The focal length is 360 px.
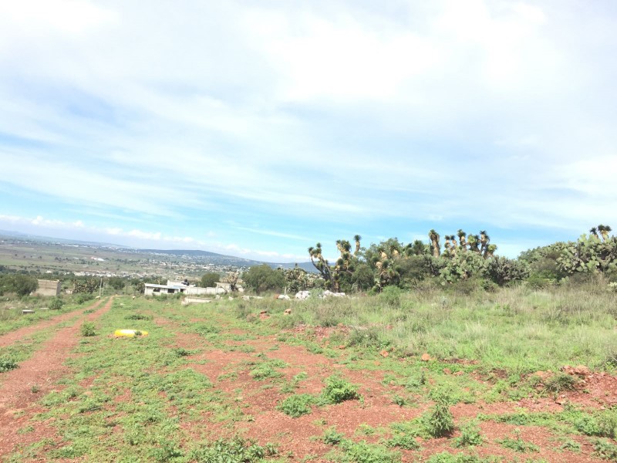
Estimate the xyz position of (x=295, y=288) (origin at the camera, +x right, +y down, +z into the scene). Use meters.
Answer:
(-2.06, 9.18, 58.47)

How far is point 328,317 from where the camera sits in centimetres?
1559

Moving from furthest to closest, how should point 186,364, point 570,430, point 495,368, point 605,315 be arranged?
point 605,315 > point 186,364 > point 495,368 > point 570,430

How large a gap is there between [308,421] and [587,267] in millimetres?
28895

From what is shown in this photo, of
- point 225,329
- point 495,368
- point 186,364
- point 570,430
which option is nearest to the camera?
point 570,430

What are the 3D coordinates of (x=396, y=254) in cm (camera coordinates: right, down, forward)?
(1069, 275, 4369)

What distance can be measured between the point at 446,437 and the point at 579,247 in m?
29.7

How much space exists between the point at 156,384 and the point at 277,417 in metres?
3.43

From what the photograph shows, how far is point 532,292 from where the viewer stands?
18266 millimetres

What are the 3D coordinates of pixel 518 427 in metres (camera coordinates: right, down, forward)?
(3.16, 2.95, 5.42)

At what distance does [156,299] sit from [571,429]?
41375 millimetres

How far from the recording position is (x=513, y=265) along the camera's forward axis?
29.4 meters

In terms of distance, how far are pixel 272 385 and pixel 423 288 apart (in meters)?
18.8

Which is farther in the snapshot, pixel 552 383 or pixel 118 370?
pixel 118 370

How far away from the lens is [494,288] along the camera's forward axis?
23.7m

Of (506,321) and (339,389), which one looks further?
(506,321)

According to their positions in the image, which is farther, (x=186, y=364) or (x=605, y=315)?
(x=605, y=315)

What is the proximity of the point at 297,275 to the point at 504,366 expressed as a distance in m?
52.9

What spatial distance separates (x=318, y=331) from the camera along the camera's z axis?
14.4 metres

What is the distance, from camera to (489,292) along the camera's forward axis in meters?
21.6

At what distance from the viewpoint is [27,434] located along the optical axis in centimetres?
568

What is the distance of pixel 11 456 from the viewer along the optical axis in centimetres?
497

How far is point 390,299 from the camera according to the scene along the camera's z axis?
754 inches
